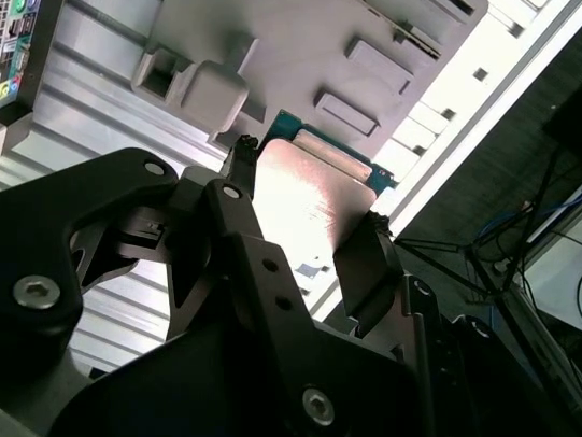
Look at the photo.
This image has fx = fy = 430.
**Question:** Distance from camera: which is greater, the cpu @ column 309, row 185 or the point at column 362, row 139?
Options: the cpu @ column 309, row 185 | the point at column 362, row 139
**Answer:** the point at column 362, row 139

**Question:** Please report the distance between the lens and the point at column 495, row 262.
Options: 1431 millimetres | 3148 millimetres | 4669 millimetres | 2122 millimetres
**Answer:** 1431 millimetres

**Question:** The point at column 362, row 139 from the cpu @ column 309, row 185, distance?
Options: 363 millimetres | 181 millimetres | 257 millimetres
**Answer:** 257 millimetres

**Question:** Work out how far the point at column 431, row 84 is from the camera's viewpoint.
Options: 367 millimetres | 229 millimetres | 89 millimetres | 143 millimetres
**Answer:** 367 millimetres

